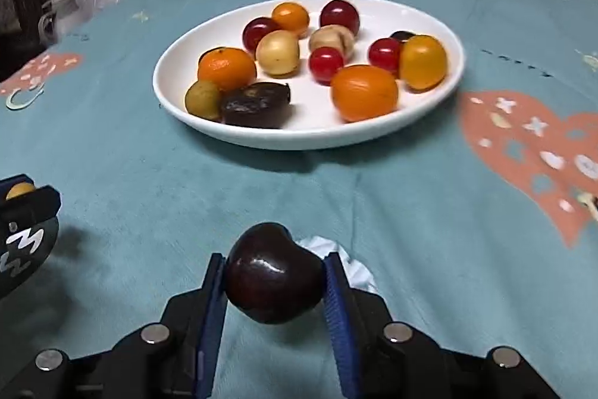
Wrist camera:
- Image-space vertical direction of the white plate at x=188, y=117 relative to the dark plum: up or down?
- Up
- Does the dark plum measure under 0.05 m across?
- Yes
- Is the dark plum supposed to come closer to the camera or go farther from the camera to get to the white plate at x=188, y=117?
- Farther
